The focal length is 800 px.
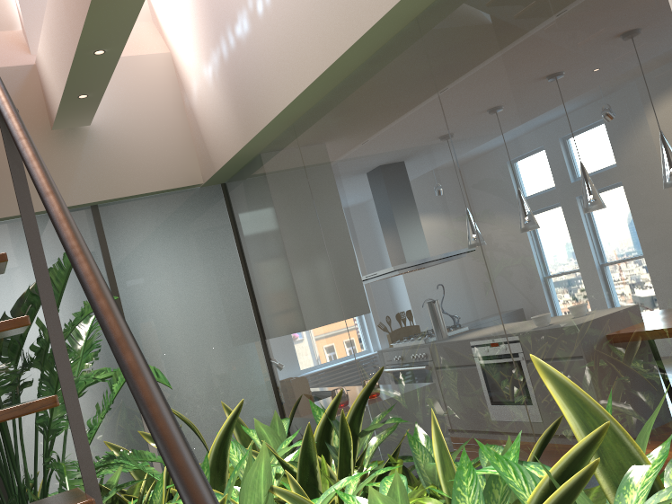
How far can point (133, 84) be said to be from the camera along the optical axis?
467 centimetres

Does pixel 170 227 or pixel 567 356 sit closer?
pixel 567 356

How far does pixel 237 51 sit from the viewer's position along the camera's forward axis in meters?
3.85

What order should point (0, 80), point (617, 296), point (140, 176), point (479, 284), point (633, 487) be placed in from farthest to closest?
1. point (140, 176)
2. point (479, 284)
3. point (617, 296)
4. point (633, 487)
5. point (0, 80)

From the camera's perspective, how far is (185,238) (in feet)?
15.5

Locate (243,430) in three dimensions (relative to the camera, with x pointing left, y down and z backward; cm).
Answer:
(49, 94, -423)

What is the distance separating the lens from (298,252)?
4.07 m

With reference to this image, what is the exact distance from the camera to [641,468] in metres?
1.58

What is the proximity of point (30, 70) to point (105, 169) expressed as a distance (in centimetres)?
67

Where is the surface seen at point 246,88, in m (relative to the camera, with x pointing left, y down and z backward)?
(0.43, -0.79, -3.85)

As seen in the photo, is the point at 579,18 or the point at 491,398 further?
the point at 491,398

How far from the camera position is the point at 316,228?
12.5ft

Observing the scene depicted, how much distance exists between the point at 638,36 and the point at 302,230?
2.29 metres

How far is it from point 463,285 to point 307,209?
1.24 meters

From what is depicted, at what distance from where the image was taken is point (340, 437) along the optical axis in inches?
111

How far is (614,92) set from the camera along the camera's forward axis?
203 centimetres

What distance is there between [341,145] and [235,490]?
1.55 m

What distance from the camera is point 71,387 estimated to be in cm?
136

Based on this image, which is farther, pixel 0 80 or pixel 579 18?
pixel 579 18

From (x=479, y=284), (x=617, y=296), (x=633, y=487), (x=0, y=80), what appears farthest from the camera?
(x=479, y=284)

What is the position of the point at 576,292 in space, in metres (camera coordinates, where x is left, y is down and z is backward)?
(-0.70, 0.12, -2.31)

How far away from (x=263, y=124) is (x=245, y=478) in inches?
76.5

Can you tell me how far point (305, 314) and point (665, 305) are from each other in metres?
2.38
